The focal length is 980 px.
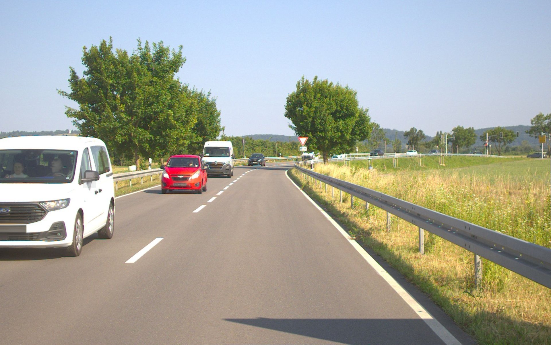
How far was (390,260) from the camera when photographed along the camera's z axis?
14.1 m

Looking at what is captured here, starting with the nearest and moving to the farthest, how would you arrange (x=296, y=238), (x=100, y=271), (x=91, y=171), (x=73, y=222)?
(x=100, y=271)
(x=73, y=222)
(x=91, y=171)
(x=296, y=238)

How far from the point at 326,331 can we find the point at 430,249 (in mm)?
6455

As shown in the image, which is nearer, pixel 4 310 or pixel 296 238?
pixel 4 310

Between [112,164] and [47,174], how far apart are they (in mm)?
1137

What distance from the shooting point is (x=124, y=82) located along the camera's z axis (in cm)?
6756

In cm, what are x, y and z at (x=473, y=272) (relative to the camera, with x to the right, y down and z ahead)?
(242, 125, 1191)

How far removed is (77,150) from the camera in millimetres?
16358

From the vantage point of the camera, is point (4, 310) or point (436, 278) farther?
point (436, 278)

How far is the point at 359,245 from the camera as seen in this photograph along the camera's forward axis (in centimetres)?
1666

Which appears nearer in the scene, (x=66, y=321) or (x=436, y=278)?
(x=66, y=321)

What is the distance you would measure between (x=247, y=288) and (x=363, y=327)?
8.64 feet

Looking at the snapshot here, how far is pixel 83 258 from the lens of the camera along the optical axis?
46.9 feet

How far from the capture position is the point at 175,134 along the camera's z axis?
6894 centimetres

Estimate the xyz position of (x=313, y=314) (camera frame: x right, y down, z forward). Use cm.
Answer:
(39, 138, 942)

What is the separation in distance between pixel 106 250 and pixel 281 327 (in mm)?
7146

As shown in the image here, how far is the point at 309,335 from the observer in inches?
328

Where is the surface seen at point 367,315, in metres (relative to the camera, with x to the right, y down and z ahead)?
(0.90, 1.40, 9.45)

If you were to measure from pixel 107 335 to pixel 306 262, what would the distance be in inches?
238

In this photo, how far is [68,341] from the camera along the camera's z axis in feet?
26.3

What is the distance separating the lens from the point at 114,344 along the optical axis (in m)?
7.93

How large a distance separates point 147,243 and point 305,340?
8851 millimetres

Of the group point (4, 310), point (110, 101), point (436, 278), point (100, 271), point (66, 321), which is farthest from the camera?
point (110, 101)
